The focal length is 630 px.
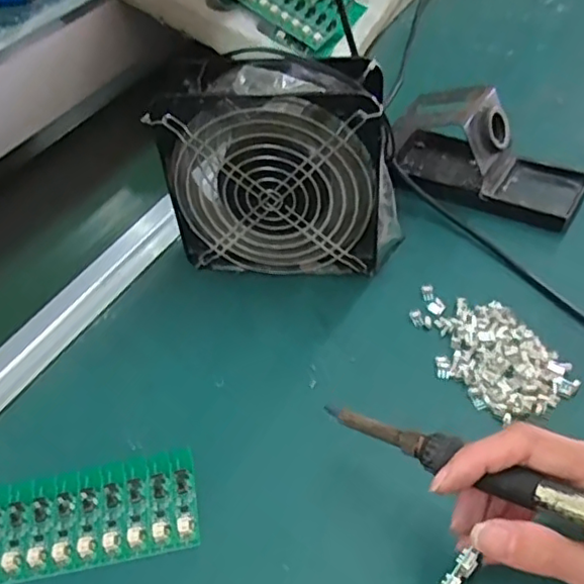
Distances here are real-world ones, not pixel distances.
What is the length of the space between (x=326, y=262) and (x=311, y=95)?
0.136 m

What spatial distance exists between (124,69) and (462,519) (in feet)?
1.906

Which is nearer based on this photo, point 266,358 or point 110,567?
point 110,567

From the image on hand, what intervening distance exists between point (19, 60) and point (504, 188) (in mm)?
479

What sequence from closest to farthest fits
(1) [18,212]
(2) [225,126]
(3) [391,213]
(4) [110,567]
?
1. (4) [110,567]
2. (2) [225,126]
3. (3) [391,213]
4. (1) [18,212]

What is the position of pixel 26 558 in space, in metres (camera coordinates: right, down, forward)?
(-0.147, 0.147, 0.341)

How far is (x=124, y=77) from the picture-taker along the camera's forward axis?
2.241 feet

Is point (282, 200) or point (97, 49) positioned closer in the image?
point (282, 200)

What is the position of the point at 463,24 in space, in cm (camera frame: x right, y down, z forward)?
(20.7, -32.3, 78.0)

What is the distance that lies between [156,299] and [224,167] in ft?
0.389

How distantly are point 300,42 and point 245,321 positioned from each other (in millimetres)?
361

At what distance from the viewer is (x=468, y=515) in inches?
11.53

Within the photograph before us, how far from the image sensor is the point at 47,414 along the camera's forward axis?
0.414m

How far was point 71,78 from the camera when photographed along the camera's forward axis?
65.9 cm

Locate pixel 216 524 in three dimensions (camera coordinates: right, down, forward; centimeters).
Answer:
(-4.4, 13.7, 36.5)

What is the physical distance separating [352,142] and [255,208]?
3.39 inches

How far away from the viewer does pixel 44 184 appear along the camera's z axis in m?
0.648

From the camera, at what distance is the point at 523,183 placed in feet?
1.798

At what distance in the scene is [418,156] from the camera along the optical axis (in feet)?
1.975

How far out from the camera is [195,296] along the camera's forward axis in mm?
481

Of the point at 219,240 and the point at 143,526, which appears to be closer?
the point at 143,526

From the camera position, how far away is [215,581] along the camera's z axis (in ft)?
1.131

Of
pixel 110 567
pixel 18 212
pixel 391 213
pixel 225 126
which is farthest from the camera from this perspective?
pixel 18 212
